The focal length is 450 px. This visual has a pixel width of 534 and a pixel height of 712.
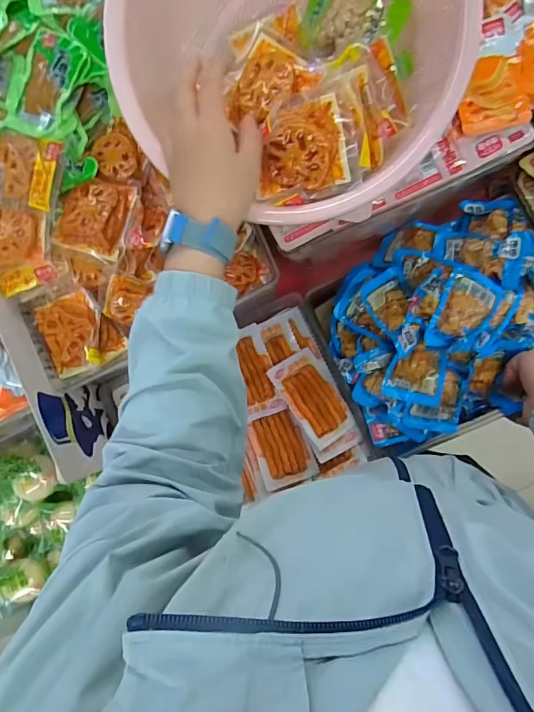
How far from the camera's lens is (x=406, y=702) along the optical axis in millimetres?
183

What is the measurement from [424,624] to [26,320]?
52.2cm

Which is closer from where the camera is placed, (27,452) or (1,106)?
(1,106)

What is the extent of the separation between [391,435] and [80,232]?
1.463 ft

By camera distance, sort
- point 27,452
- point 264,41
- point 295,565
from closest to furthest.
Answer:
1. point 295,565
2. point 264,41
3. point 27,452

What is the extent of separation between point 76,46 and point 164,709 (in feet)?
1.914

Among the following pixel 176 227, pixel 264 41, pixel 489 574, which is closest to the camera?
pixel 489 574

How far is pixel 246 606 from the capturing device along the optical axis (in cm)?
24.6

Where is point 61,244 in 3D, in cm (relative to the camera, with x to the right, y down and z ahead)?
(-23.9, -13.0, 52.5)

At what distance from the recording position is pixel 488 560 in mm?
236

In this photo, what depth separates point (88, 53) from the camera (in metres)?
0.486

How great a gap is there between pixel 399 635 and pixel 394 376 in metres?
0.375

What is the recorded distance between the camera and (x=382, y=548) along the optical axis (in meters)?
0.258

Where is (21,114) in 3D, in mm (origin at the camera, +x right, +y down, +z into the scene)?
(-270, -266, 498)

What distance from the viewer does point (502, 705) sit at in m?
0.178

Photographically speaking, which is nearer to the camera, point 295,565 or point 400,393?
point 295,565

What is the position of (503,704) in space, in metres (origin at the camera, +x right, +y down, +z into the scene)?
(0.093, 0.138, 0.178)

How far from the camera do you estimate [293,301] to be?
1.962 ft

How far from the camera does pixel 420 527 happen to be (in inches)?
10.57

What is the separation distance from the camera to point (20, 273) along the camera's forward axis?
0.518 meters

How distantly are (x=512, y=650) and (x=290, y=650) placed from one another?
97 millimetres

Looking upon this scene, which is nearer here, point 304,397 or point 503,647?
point 503,647

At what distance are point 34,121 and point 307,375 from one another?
1.400ft
